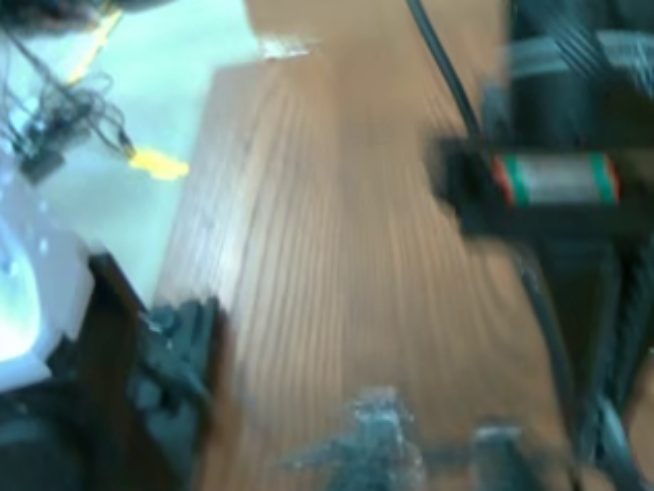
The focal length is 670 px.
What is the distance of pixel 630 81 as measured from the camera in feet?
0.528

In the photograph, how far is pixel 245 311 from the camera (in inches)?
19.84

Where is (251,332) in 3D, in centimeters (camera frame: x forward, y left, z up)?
(48.7, 4.9, -5.9)

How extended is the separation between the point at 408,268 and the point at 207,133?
0.308 m

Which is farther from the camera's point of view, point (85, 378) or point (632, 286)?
point (85, 378)

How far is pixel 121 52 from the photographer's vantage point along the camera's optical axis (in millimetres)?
3168

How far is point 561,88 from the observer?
16.9 cm

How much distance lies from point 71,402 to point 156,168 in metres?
2.137

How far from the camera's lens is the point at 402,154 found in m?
0.600

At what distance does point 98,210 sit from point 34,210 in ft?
6.784

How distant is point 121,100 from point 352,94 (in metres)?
2.287

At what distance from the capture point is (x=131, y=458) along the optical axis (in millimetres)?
330

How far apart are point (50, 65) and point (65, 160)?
3.028 feet

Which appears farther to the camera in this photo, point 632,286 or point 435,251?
point 435,251

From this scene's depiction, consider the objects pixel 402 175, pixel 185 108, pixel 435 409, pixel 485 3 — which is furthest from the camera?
pixel 185 108

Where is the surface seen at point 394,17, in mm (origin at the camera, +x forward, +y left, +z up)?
(772, -79, 267)

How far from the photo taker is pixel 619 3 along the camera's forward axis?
0.521 feet

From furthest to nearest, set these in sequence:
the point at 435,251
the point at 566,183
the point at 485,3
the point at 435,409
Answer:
the point at 485,3
the point at 435,251
the point at 435,409
the point at 566,183

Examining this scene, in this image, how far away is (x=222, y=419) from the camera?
440 mm

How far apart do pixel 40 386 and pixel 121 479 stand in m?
0.078

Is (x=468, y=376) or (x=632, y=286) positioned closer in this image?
(x=632, y=286)

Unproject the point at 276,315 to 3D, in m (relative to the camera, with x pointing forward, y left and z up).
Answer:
(0.492, 0.033, -0.049)

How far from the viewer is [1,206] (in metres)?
0.245
